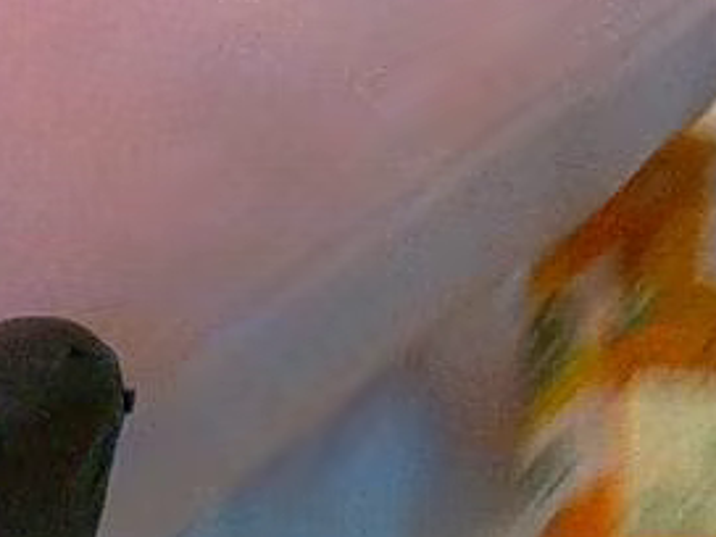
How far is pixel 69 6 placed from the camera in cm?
11.1

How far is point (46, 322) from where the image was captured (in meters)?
0.099

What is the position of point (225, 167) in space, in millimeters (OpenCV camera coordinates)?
(-14, -11, 116)

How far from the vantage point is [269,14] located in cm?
11.9

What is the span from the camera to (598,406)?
0.160m

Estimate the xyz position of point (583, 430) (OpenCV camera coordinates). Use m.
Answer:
(0.034, 0.024, 0.159)

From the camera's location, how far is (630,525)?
0.149 metres

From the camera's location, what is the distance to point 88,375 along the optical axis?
91mm

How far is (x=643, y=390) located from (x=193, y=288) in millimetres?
77

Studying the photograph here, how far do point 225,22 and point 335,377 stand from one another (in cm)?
4.7

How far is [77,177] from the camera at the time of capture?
0.108 m

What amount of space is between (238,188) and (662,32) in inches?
2.62

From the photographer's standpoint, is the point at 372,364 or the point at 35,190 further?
the point at 372,364

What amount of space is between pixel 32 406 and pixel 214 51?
0.049m

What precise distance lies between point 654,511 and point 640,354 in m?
0.025

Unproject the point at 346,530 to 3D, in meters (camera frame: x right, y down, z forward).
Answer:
(-0.002, 0.046, 0.186)

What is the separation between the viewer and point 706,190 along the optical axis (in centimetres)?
18.1

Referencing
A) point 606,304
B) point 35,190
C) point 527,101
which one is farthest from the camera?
point 606,304

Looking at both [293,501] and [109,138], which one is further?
[293,501]

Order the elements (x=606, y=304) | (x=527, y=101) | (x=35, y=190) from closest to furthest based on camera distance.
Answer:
1. (x=35, y=190)
2. (x=527, y=101)
3. (x=606, y=304)

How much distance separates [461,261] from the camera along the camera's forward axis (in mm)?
141
